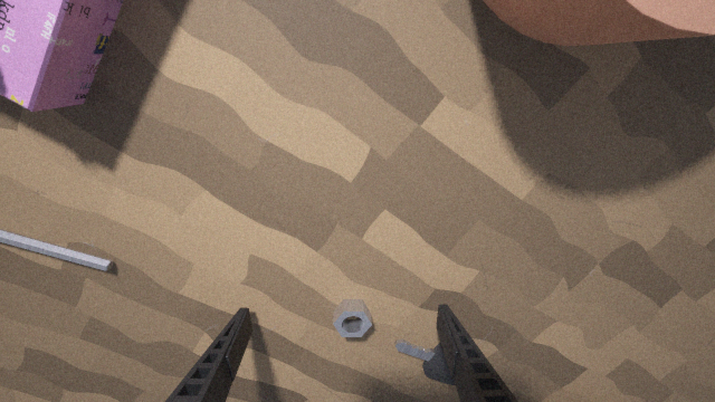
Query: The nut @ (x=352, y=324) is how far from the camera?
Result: roughly 15.6 cm
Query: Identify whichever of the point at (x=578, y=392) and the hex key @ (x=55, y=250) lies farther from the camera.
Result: the point at (x=578, y=392)
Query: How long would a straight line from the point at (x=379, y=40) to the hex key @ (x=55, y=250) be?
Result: roughly 15.3 cm
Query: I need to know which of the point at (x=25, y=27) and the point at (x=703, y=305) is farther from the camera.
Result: the point at (x=703, y=305)
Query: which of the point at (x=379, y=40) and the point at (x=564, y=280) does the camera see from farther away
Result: the point at (x=564, y=280)
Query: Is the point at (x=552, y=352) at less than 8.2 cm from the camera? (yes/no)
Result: no
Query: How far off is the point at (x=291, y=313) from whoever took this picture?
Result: roughly 15.5 cm
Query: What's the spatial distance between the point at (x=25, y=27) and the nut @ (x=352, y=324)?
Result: roughly 15.5 cm
